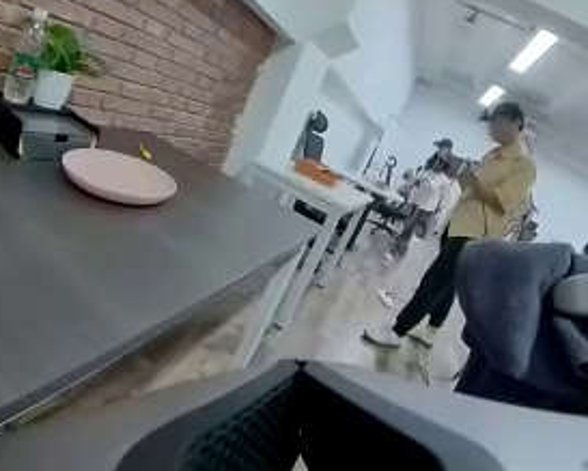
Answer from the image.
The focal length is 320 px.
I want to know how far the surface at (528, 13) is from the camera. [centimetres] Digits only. 126.8
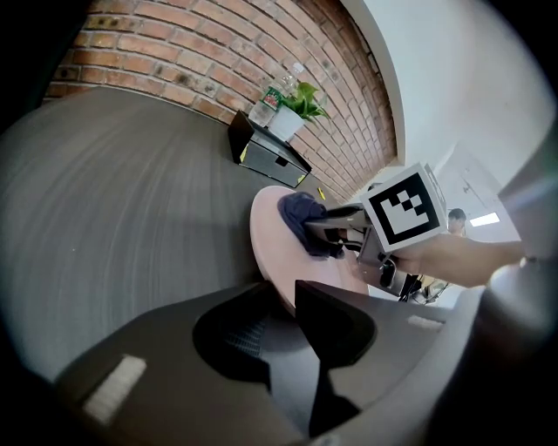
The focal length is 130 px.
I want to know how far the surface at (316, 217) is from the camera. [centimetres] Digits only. 21.3
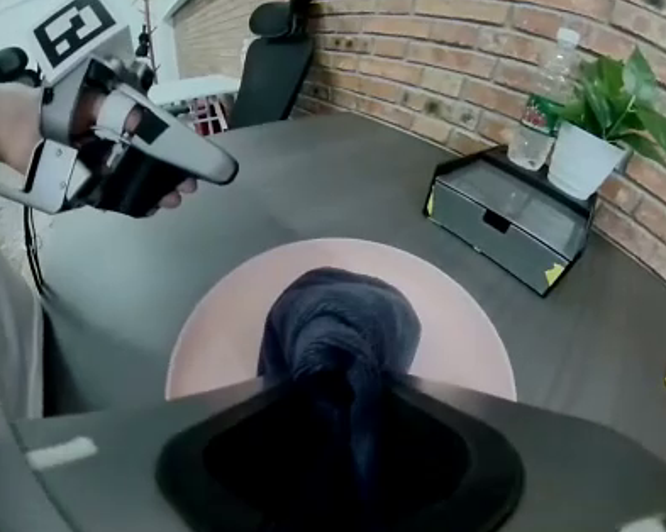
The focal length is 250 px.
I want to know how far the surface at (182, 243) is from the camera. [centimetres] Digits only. 29.5
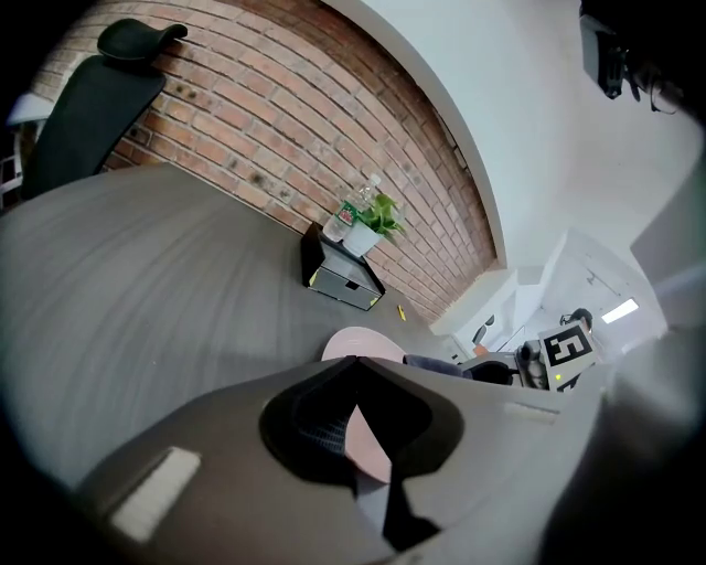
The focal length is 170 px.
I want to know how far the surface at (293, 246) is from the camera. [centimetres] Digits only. 46.2
